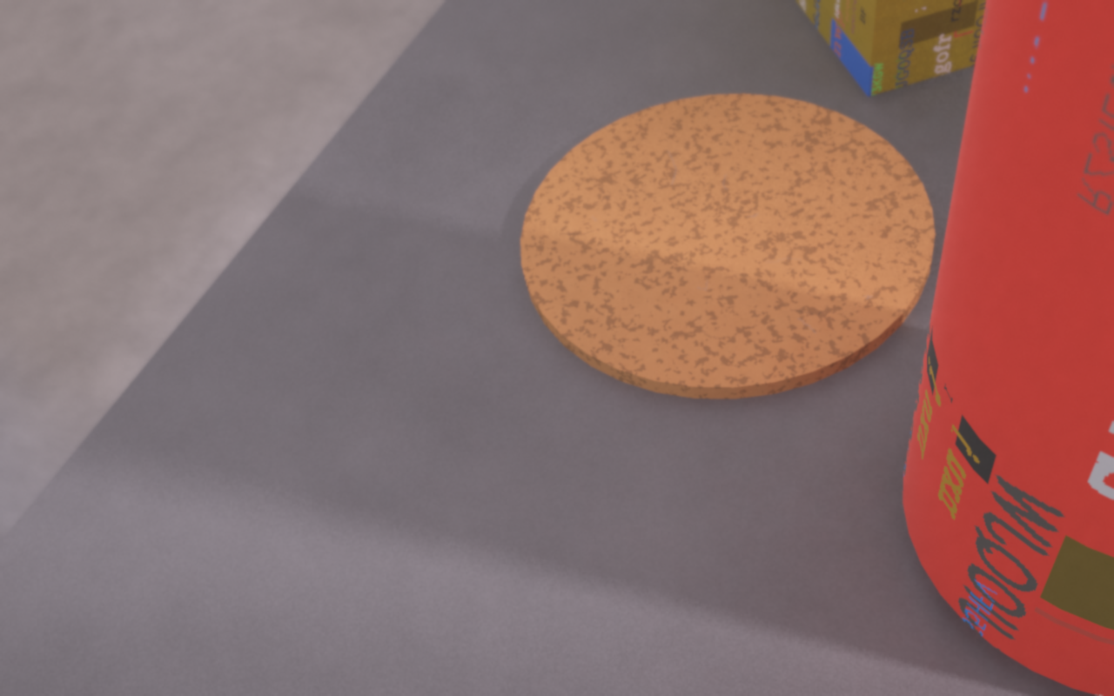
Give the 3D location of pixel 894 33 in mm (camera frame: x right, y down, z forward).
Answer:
(81, -75, 268)

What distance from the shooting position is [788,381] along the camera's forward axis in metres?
0.226

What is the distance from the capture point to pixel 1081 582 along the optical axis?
0.509 feet

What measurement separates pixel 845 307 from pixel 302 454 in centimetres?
11.9

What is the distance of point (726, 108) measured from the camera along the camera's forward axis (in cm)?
28.1

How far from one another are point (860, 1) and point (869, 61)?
1.5 centimetres

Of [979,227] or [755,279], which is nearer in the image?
[979,227]

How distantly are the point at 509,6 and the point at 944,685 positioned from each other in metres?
0.227

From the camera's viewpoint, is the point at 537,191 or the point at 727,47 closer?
the point at 537,191

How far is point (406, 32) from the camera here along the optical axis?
1.548 meters

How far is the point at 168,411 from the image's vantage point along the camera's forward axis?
24.9cm

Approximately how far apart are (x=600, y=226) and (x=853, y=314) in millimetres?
62

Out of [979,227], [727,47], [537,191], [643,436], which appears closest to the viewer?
[979,227]

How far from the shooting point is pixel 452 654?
20.3cm

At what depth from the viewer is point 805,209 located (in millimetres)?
255

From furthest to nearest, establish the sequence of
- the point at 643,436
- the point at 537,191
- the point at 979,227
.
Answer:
1. the point at 537,191
2. the point at 643,436
3. the point at 979,227

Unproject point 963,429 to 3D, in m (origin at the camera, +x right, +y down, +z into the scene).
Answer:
(0.058, 0.012, 0.158)

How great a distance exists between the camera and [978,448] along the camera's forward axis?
0.156 meters

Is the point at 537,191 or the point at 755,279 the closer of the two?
the point at 755,279

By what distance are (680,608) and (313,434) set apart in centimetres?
8.8

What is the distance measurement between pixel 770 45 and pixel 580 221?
0.082 metres

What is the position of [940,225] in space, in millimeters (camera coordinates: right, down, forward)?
(86, -28, 251)

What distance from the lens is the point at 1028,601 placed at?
0.549ft
